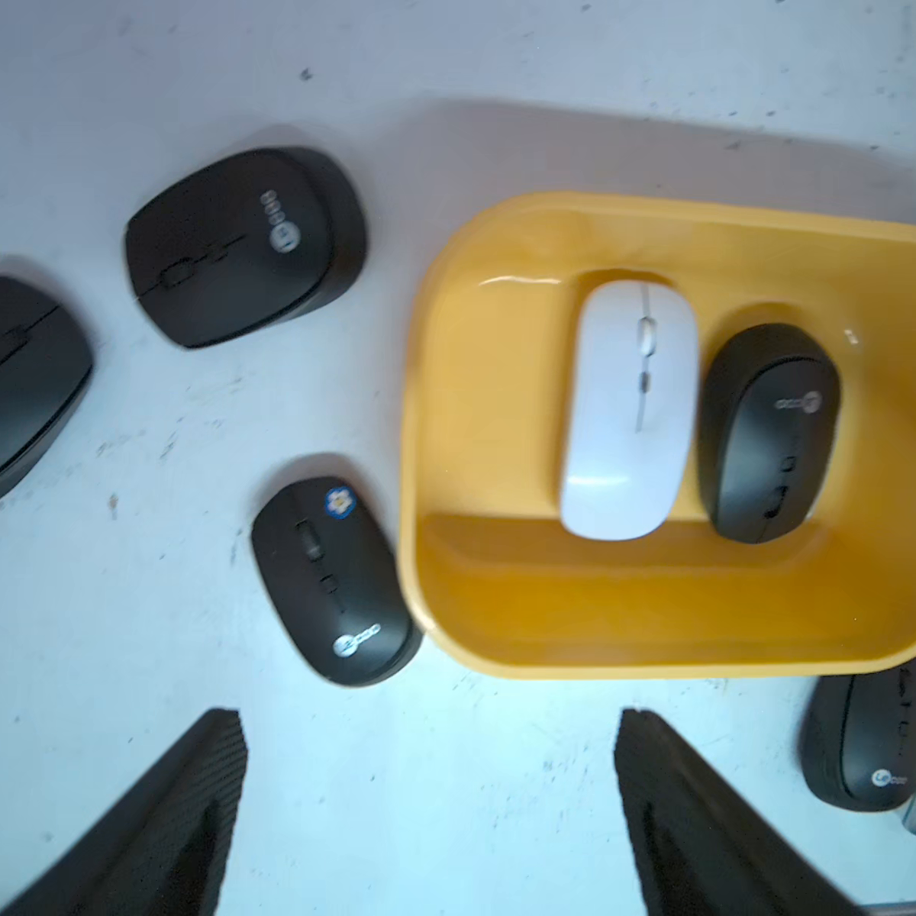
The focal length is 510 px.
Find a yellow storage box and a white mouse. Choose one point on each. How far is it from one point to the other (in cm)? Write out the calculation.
Yellow storage box: pixel (838, 599), depth: about 24.2 cm
White mouse: pixel (634, 389), depth: about 22.1 cm
Offset in the image plane: about 13.9 cm
Depth offset = 24.2 - 22.1 = 2.1 cm
Total distance = sqrt(offset in the image plane^2 + depth offset^2) = sqrt(13.9^2 + 2.1^2) = 14.1 cm
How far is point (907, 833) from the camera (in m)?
0.316
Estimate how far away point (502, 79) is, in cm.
22.1
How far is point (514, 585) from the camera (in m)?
0.249
